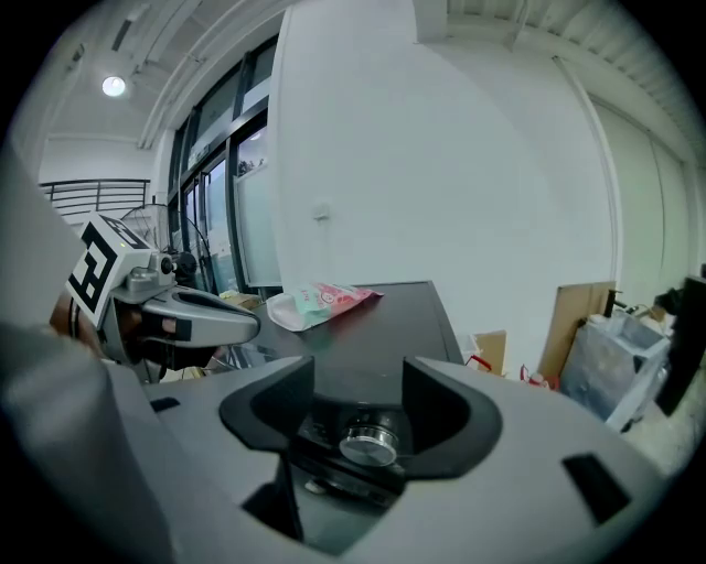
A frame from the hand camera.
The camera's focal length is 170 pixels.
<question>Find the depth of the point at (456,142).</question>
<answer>I'd estimate 24.3 in.</answer>
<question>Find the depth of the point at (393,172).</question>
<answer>I'd estimate 29.7 in.</answer>
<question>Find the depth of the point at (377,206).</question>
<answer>I'd estimate 32.3 in.</answer>
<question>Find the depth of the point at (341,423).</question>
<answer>I'd estimate 5.9 in.</answer>
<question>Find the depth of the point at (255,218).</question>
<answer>I'd estimate 59.1 in.</answer>
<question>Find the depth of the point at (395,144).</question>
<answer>I'd estimate 28.1 in.</answer>
